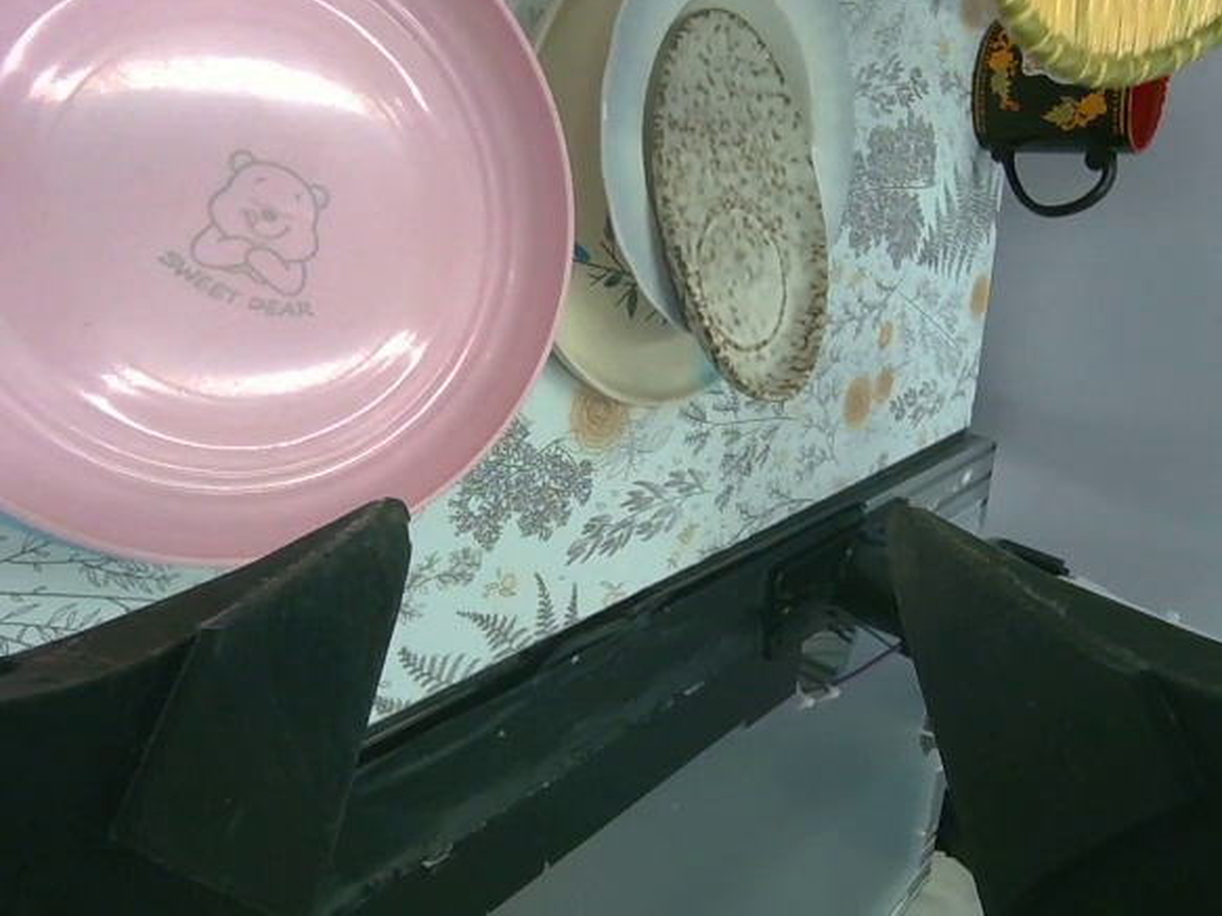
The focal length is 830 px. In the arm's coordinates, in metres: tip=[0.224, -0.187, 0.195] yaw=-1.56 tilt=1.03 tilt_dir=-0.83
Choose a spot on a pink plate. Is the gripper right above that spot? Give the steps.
Pink plate: pixel (286, 202)
Where the gripper would land: (241, 389)
Offset right in the image ≈ 0.020 m
Offset up in the image ≈ 0.055 m
Image right, in the arm's axes = (cos(yaw), sin(yaw)) = (cos(-1.56), sin(-1.56)) = (0.011, -1.000)
Image up, in the arm's axes = (-sin(yaw), cos(yaw)) = (1.000, 0.011)
Move = offset right * image right + offset up * image up = 0.020 * (0.011, -1.000) + 0.055 * (1.000, 0.011) = (0.055, -0.019) m
Target = tip + move = (0.224, -0.187) + (0.055, -0.019) = (0.279, -0.206) m
Length of the move = sqrt(0.055^2 + (-0.019)^2) = 0.058 m
Lined up (within 0.02 m)? 0.058 >= 0.02, so no
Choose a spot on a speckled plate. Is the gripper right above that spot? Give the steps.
Speckled plate: pixel (734, 172)
Where the gripper would land: (241, 389)
Offset right in the image ≈ 0.213 m
Offset up in the image ≈ 0.066 m
Image right, in the arm's axes = (cos(yaw), sin(yaw)) = (cos(-1.56), sin(-1.56)) = (0.011, -1.000)
Image up, in the arm's axes = (-sin(yaw), cos(yaw)) = (1.000, 0.011)
Move = offset right * image right + offset up * image up = 0.213 * (0.011, -1.000) + 0.066 * (1.000, 0.011) = (0.068, -0.212) m
Target = tip + move = (0.224, -0.187) + (0.068, -0.212) = (0.292, -0.399) m
Length of the move = sqrt(0.068^2 + (-0.212)^2) = 0.223 m
Lined up (within 0.02 m)? 0.223 >= 0.02, so no
